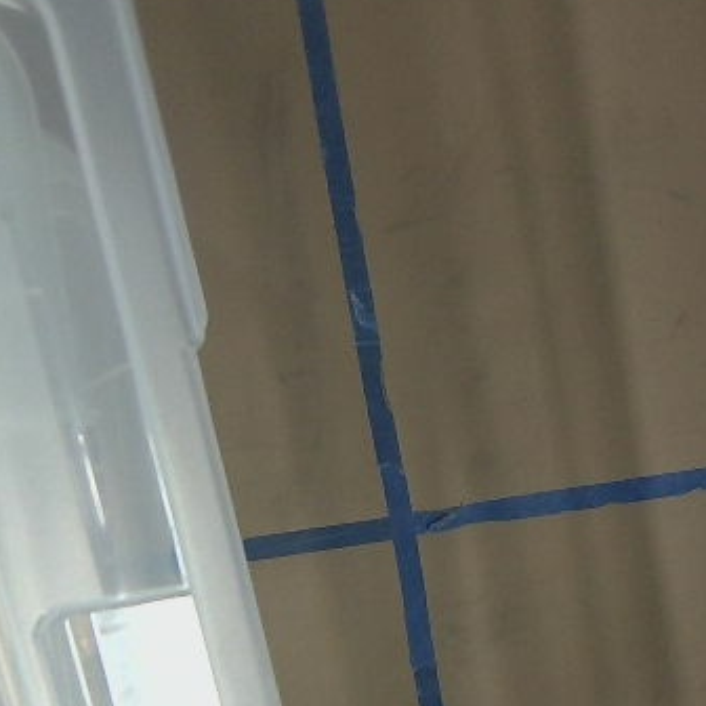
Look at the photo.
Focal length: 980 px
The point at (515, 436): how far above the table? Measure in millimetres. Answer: Its height is 0 millimetres.
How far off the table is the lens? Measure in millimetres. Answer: The camera is at 393 millimetres.
